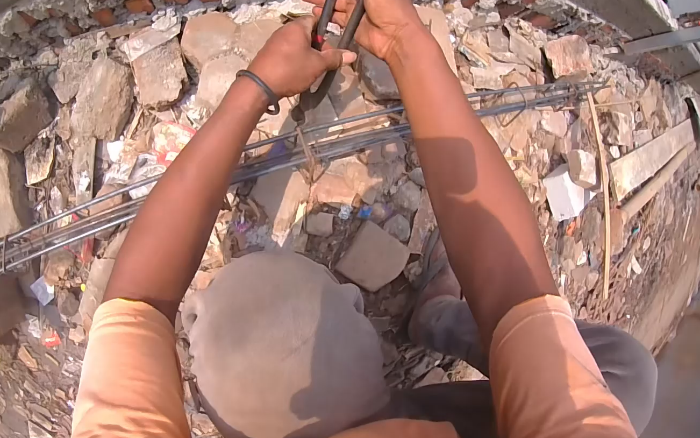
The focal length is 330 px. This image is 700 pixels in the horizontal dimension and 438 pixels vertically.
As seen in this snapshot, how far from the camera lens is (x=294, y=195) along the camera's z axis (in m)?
0.539

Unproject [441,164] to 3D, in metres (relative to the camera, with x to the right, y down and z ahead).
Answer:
(0.084, -0.049, 0.290)

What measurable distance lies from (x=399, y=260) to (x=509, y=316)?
36.5 cm

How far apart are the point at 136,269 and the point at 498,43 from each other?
0.794 metres

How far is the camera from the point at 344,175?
0.569 metres

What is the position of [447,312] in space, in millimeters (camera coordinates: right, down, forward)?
(152, 141, 478)

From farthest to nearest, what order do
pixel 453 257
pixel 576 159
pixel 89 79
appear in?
pixel 576 159 → pixel 89 79 → pixel 453 257

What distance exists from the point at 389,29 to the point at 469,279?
24.8 centimetres

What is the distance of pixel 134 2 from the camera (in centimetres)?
36.7

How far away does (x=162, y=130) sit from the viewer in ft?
1.593

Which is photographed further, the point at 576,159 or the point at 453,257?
the point at 576,159

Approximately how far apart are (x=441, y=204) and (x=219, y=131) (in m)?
0.211

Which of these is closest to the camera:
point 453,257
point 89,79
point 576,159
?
point 453,257

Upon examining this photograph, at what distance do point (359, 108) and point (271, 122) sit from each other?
152mm

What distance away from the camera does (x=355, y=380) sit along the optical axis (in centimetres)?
22.2

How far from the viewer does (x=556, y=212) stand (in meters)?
0.695

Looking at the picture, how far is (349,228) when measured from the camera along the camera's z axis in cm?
59.5

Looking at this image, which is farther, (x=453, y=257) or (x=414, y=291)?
(x=414, y=291)

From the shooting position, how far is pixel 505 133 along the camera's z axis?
0.651m

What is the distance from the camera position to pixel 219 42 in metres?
0.450

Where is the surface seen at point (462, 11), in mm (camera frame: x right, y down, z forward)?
(262, -445, 586)

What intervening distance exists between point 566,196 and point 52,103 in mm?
1101
